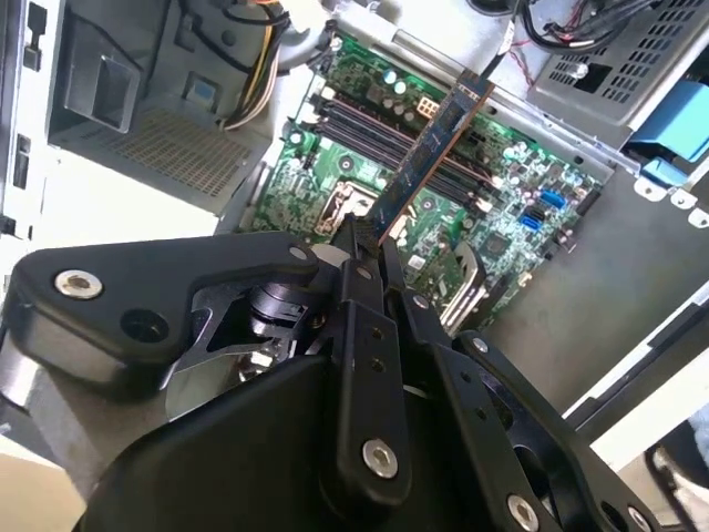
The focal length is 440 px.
Query: Which lies at the greater depth: the spot at pixel (675, 405) or the green board @ (499, 222)? Answer in JSON.
Result: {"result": "green board @ (499, 222)"}
Query: Pick the farther one: the spot at pixel (576, 99) or the spot at pixel (459, 421). Answer in JSON.
Result: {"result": "spot at pixel (576, 99)"}
Query: Which object, the spot at pixel (72, 88) or the spot at pixel (686, 228), has more distance to the camera? Answer in JSON.
Result: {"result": "spot at pixel (686, 228)"}
Query: distance camera the spot at pixel (349, 275)
[cm] Answer in JSON.
Result: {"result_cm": 11.6}
Query: In this picture, how far from the camera is the spot at pixel (290, 73)? [cm] Answer in JSON.
Result: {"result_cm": 31.5}
